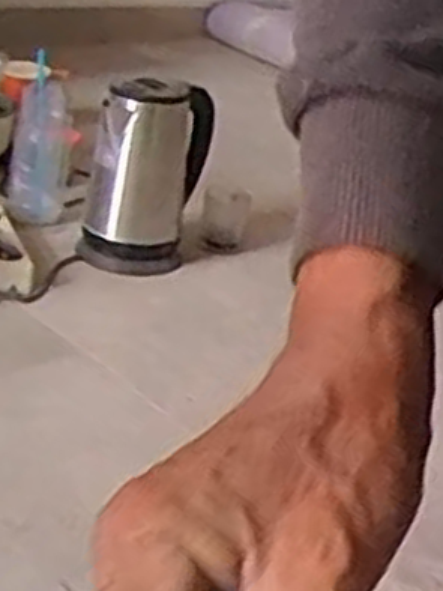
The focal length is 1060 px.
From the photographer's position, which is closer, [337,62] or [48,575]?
[337,62]

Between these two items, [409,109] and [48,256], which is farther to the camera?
[48,256]

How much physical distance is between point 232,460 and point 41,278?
3.694 ft

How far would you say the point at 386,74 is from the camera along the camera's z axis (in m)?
0.316

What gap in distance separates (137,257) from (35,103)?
0.269 metres

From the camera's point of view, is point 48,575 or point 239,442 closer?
point 239,442

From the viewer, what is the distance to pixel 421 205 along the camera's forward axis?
12.39 inches

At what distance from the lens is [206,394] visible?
1.138 metres

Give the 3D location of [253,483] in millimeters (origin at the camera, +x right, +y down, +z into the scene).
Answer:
(8, 46, 264)

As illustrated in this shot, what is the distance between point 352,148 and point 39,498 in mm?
709

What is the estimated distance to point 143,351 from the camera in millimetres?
1223

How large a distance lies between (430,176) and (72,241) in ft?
3.866

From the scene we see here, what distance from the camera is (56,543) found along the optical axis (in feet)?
2.987

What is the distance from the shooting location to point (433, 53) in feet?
1.057

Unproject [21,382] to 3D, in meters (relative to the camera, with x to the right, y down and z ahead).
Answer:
(-0.212, 0.092, 1.121)

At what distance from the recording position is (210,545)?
10.10 inches

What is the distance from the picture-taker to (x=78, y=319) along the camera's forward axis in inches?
51.42

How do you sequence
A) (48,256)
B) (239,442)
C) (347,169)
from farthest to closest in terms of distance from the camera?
(48,256) > (347,169) > (239,442)

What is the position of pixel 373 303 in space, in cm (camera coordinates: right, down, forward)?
(4.2, 0.2, 29.7)

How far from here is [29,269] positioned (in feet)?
4.424

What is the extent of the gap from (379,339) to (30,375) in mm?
887

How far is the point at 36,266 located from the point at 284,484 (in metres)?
1.140

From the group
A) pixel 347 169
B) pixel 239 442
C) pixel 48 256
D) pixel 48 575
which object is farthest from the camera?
pixel 48 256
